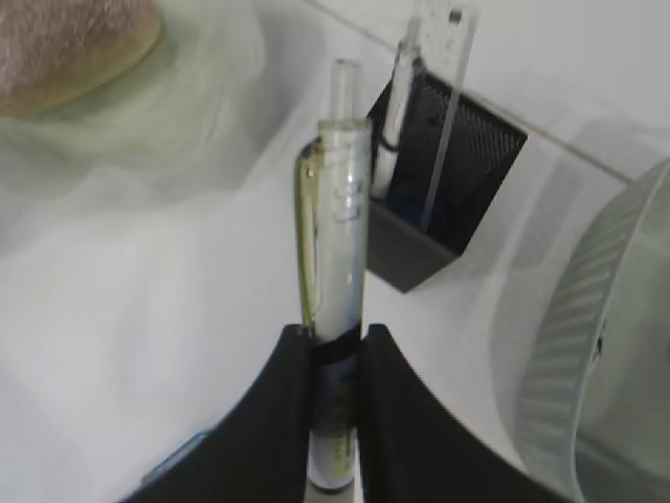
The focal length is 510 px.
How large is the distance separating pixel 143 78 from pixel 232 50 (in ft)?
0.223

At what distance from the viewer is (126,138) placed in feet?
1.113

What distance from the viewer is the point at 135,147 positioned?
338 mm

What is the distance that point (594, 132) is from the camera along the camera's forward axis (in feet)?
1.240

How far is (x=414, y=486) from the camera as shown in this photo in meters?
0.062

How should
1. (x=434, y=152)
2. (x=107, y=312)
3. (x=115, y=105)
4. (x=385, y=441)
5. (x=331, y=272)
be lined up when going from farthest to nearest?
(x=115, y=105) → (x=107, y=312) → (x=434, y=152) → (x=331, y=272) → (x=385, y=441)

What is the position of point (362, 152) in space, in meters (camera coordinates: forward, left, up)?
(0.102, -0.005, 0.016)

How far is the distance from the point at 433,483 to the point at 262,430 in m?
0.026

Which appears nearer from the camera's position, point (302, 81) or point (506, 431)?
point (506, 431)

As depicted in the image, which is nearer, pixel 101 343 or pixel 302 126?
pixel 101 343

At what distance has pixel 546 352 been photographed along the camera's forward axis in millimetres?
289

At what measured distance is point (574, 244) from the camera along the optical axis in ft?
1.161

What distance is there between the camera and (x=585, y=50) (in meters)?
0.395

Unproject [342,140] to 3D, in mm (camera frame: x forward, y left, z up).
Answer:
(99, -1, 18)

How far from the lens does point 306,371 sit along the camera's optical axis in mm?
94

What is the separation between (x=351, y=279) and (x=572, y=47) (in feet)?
1.208

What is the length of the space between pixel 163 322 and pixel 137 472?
0.083 metres

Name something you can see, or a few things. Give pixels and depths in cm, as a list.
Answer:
- yellow-clipped pen (338, 314): 10.8 cm
